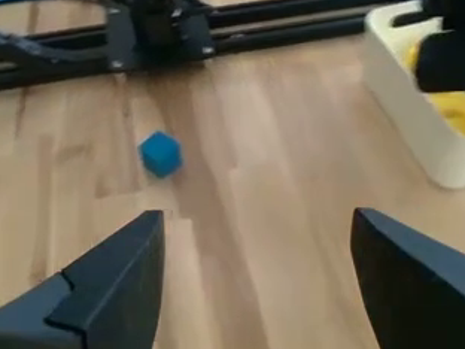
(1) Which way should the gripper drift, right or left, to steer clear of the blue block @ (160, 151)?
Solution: Right
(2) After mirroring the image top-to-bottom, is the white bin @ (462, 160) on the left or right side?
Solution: Right
